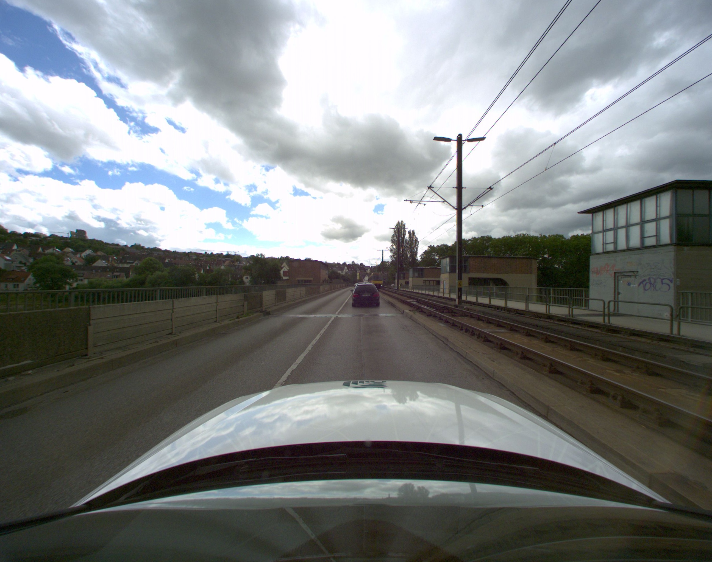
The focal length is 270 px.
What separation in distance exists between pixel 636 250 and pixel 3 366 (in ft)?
64.4

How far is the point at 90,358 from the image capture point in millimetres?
4447

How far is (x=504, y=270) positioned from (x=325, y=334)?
37.2 meters

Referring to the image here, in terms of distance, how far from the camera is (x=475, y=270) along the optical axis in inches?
1494

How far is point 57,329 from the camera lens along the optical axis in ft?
14.1

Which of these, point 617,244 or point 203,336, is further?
point 617,244

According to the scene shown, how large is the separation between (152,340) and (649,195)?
1893 centimetres

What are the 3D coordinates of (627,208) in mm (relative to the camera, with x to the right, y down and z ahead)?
(12641, -3338, 12630)

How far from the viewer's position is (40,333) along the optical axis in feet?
13.4

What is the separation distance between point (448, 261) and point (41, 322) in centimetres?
3834

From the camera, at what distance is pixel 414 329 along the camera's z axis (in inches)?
322

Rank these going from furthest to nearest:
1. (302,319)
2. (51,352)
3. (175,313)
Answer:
(302,319) > (175,313) > (51,352)

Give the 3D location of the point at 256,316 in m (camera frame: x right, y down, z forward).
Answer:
(-4.42, 1.53, 11.21)

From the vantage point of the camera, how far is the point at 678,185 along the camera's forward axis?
10.7 metres

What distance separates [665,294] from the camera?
1094 centimetres

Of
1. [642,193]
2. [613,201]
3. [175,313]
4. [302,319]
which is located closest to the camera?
[175,313]

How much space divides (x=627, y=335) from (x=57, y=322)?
1144 cm

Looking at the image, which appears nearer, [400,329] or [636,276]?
[400,329]

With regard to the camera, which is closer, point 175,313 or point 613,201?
point 175,313

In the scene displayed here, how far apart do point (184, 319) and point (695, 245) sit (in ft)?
61.5

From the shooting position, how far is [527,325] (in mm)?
7374

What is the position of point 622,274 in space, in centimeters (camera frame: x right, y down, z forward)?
(1265, -22, 1290)

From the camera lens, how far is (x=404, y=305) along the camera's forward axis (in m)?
14.7
